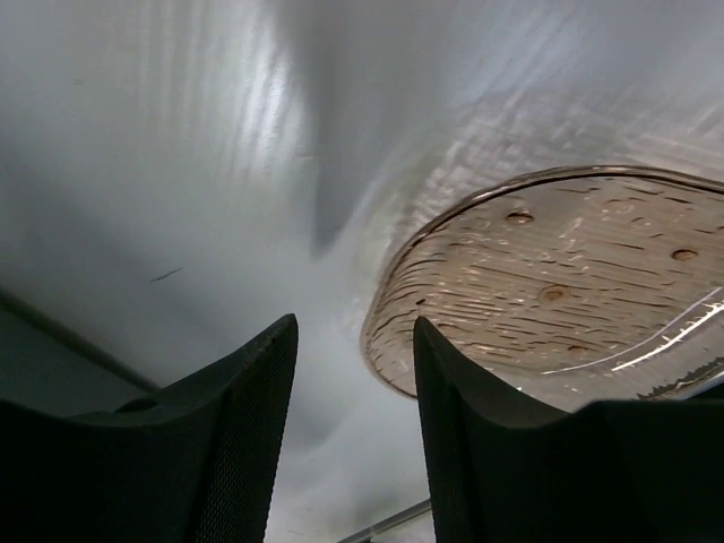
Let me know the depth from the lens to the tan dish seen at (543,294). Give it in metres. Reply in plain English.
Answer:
Seen from the camera, the tan dish seen at (543,294) lies at a depth of 0.17m.
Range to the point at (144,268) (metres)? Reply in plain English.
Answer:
In camera coordinates, the point at (144,268) has a depth of 0.17m.
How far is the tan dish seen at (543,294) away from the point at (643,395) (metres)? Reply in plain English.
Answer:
The real-world distance between the tan dish seen at (543,294) and the point at (643,395) is approximately 0.11m.
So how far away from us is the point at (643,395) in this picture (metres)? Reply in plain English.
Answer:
As far as I can tell, the point at (643,395) is 0.23m from the camera.
